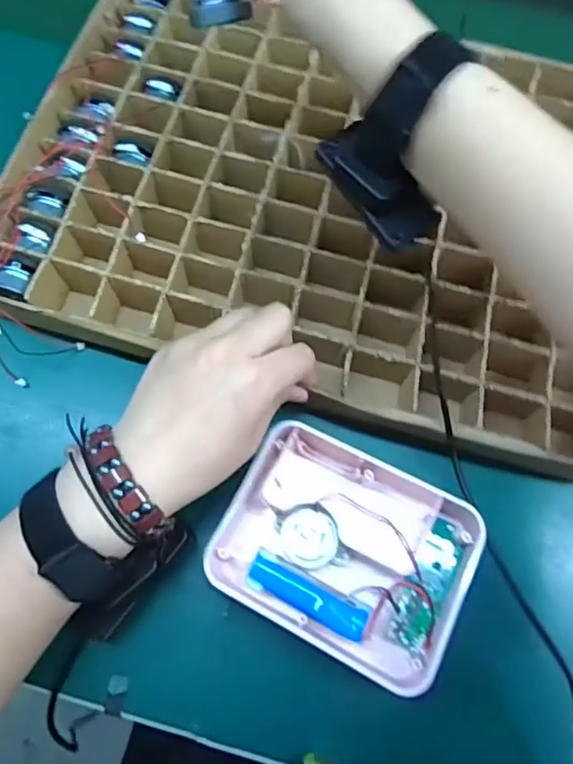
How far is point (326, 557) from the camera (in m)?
0.299
